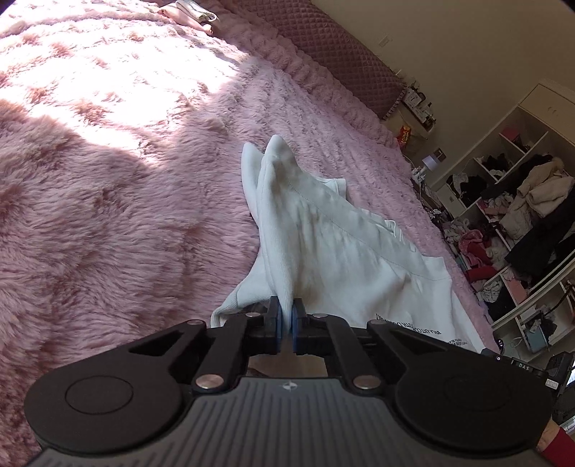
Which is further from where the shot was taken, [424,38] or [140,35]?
[424,38]

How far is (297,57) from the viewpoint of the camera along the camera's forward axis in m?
1.29

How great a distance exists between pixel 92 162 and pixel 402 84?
7.353ft

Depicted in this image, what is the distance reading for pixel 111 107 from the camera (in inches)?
8.46

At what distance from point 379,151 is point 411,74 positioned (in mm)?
1226

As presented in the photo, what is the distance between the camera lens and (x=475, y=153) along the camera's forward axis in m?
2.35

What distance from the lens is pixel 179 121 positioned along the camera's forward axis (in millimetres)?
283

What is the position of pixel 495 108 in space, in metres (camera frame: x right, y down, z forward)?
(2.198, -1.385, 1.965)

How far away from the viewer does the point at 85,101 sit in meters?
0.19

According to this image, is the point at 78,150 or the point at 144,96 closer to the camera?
the point at 78,150

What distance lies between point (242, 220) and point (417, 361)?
0.21 meters

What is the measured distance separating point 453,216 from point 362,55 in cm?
184.1

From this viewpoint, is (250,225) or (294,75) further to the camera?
(294,75)

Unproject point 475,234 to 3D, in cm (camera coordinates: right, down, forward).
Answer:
(179.0, -4.6, 211.6)

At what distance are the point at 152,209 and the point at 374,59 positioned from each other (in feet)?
6.86

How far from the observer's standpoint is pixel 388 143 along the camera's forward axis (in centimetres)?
153.5

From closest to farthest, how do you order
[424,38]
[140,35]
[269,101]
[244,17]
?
[140,35] < [269,101] < [244,17] < [424,38]

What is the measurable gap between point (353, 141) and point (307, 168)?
2.076ft

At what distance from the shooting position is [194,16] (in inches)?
30.07

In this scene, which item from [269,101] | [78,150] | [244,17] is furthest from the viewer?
[244,17]

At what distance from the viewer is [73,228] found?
13.1cm

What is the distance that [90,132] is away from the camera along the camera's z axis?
0.586 ft

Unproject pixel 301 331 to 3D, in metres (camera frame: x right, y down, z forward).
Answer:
(0.005, 0.037, 0.105)
